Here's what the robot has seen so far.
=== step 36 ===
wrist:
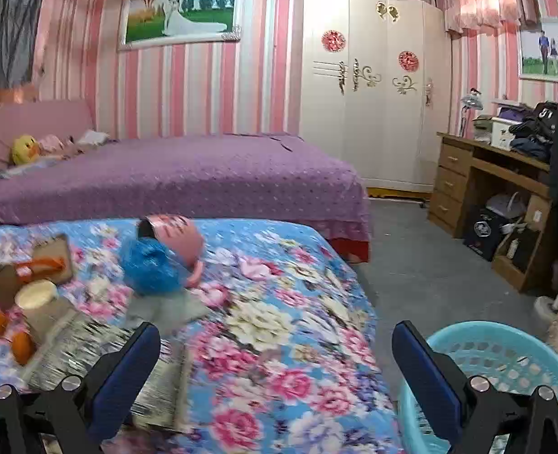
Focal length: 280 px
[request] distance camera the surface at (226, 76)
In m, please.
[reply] The distance from the camera to the surface at (226, 76) is 2.58 m.
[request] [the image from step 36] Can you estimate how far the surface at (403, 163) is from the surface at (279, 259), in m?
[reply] The segment joining the surface at (279, 259) and the surface at (403, 163) has a length of 2.53 m.
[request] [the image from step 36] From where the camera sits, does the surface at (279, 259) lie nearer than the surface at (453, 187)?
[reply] yep
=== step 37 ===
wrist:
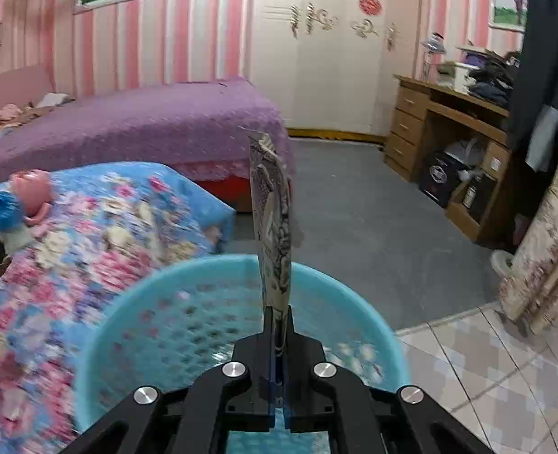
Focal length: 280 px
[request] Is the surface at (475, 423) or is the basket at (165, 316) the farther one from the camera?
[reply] For the surface at (475, 423) versus the basket at (165, 316), the deeper object is the surface at (475, 423).
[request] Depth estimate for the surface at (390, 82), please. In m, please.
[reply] The camera sees the surface at (390, 82) at a depth of 2.29 m.
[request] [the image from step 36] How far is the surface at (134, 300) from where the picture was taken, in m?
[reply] The camera sees the surface at (134, 300) at a depth of 0.26 m.
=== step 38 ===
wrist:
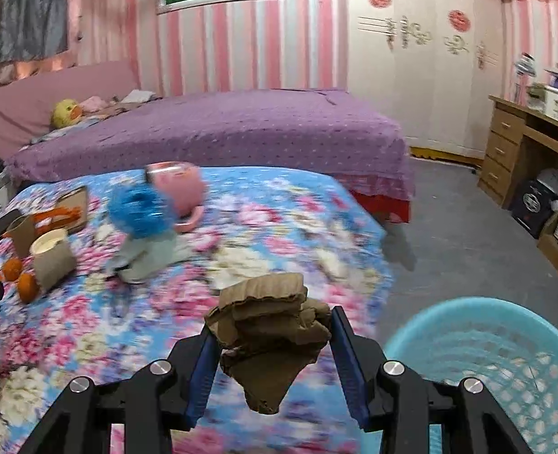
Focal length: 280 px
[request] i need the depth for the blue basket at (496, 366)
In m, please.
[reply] From the viewpoint of this photo, the blue basket at (496, 366) is 0.21 m away.
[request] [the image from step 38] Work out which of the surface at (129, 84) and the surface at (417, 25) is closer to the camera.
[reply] Depth-wise, of the surface at (129, 84) and the surface at (417, 25), the nearer is the surface at (417, 25).
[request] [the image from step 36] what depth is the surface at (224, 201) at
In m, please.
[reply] Relative to the camera, the surface at (224, 201) sits at a depth of 1.01 m.
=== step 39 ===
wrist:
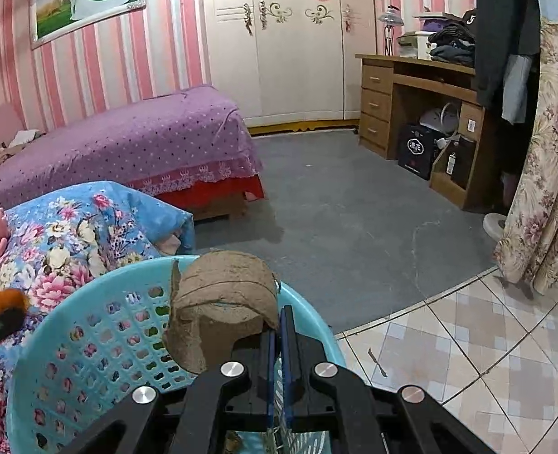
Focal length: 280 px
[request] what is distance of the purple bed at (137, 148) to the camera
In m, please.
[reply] The range from the camera to the purple bed at (137, 148) is 0.91 m.
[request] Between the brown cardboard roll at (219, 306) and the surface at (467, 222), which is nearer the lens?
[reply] Depth-wise, of the surface at (467, 222) and the brown cardboard roll at (219, 306), the nearer is the brown cardboard roll at (219, 306).
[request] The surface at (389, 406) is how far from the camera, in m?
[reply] The surface at (389, 406) has a depth from the camera of 0.06 m.
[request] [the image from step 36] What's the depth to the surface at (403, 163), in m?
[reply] The photo places the surface at (403, 163) at a depth of 2.49 m.
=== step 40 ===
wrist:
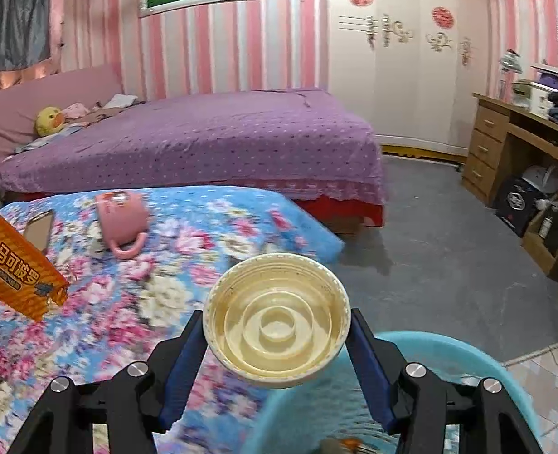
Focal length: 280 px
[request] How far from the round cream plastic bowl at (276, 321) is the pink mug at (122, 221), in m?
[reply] In the real scene, the pink mug at (122, 221) and the round cream plastic bowl at (276, 321) are separated by 0.30 m, point to point.
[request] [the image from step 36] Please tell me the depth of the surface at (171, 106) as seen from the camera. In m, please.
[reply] The distance between the lens and the surface at (171, 106) is 2.62 m.
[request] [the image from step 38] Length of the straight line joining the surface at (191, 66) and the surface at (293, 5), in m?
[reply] A straight line from the surface at (191, 66) to the surface at (293, 5) would be 1.24 m long.
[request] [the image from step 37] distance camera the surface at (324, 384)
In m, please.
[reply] As far as I can tell, the surface at (324, 384) is 0.07 m from the camera.
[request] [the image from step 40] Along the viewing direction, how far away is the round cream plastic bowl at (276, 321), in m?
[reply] As far as I can tell, the round cream plastic bowl at (276, 321) is 0.12 m from the camera.
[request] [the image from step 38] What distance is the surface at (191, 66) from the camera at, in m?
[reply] The range from the camera to the surface at (191, 66) is 2.55 m.
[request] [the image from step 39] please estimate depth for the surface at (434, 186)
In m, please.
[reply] The distance between the camera and the surface at (434, 186) comes out to 1.46 m.
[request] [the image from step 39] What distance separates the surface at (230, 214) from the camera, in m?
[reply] The photo places the surface at (230, 214) at a depth of 1.21 m.
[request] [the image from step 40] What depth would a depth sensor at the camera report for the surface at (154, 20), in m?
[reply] As far as I can tell, the surface at (154, 20) is 2.17 m from the camera.
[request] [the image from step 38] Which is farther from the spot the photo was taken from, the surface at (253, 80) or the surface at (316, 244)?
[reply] As for the surface at (253, 80) and the surface at (316, 244), the farther away is the surface at (253, 80).
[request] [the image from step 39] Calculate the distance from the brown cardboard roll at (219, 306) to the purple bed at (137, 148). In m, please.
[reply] The brown cardboard roll at (219, 306) and the purple bed at (137, 148) are 1.00 m apart.
